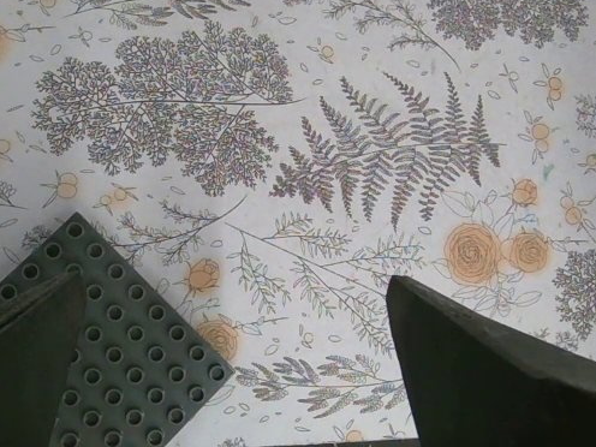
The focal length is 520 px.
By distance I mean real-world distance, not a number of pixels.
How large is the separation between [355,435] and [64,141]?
0.245m

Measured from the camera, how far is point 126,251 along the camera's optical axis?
0.950 feet

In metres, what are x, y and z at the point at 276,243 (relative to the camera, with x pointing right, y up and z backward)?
(-0.014, -0.012, -0.313)

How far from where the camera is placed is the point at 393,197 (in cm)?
33.5

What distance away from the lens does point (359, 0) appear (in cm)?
34.0

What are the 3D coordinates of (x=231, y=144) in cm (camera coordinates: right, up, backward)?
(-4.1, 4.8, -31.1)

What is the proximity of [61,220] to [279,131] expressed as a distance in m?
0.139

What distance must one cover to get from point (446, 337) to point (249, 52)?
0.252m

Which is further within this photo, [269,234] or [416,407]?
[269,234]

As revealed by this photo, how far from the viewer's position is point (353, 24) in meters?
0.338

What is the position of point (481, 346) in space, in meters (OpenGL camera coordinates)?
(0.032, -0.022, -0.096)

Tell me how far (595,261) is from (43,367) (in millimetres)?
364

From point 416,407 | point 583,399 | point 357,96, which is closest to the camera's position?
point 583,399

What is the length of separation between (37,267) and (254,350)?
5.16 inches

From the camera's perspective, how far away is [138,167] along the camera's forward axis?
29.5cm

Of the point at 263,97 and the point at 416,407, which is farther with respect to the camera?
the point at 263,97

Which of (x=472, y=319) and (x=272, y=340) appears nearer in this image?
(x=472, y=319)

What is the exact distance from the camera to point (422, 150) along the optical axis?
343mm

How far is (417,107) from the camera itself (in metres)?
0.345

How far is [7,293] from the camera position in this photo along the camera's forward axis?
265 mm

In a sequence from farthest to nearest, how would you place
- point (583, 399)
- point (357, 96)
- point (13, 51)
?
point (357, 96) → point (13, 51) → point (583, 399)

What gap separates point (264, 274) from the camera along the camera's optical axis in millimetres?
310

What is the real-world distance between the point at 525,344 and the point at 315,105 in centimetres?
25.0
